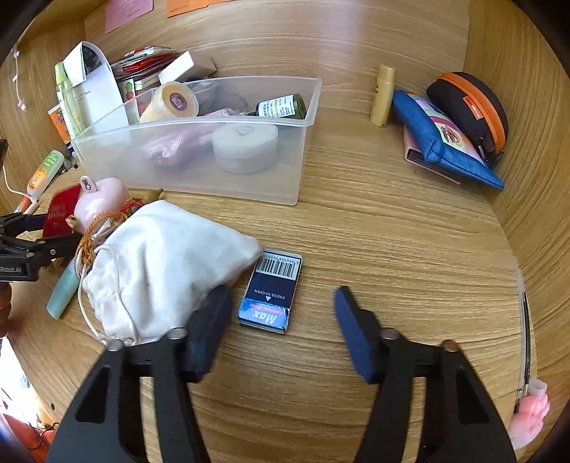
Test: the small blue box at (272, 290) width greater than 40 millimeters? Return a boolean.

False

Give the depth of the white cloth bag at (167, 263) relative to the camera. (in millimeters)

100

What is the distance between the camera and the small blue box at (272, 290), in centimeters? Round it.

12

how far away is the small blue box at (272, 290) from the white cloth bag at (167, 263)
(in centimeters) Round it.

6

